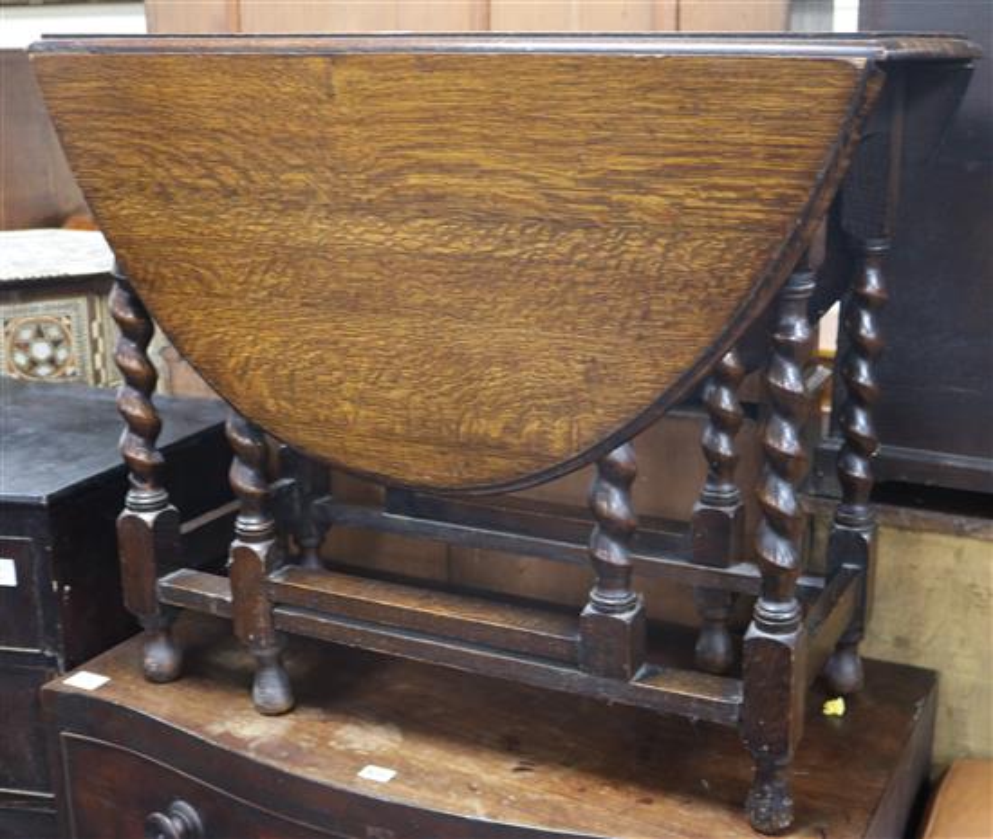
Find the distance between pixel x=517, y=193 and the bun foot near x=770, y=803. Use feet. No need to be exact.

2 feet

At what distance from the camera does pixel x=374, y=181 appear? Use feet. No need to be exact.

6 feet

whether the turned foot near x=271, y=684 is farther from the viewer than the turned wooden leg near x=780, y=571
(Y/N)

Y

Between pixel x=909, y=307 and the bun foot near x=770, y=803, which is at greater depth?

Pixel x=909, y=307

Is the separation between pixel x=517, y=193 and the camera under 2 feet? (Y/N)

N

